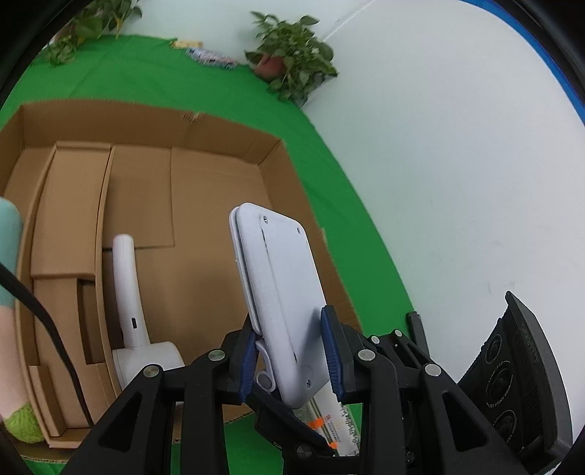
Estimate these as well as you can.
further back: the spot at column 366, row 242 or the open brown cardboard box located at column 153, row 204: The spot at column 366, row 242
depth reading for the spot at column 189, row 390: 2 inches
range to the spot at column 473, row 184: 18 inches
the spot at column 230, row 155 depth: 14 inches
